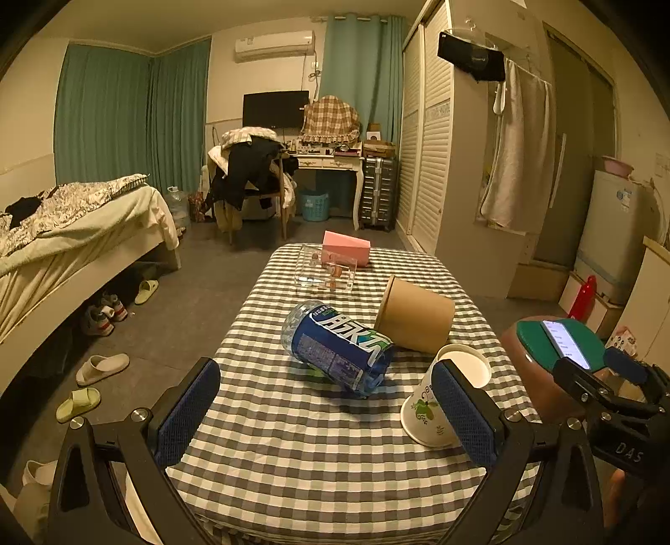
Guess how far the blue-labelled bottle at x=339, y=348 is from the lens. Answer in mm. That's 233 mm.
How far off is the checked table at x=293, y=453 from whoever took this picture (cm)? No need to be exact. 19 cm.
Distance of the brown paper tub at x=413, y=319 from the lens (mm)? Its depth is about 275 mm.
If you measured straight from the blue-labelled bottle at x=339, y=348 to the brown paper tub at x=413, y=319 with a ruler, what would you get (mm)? Close to 97 mm.
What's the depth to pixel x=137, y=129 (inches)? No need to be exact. It's about 86 in away.
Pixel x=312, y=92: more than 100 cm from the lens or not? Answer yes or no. Yes
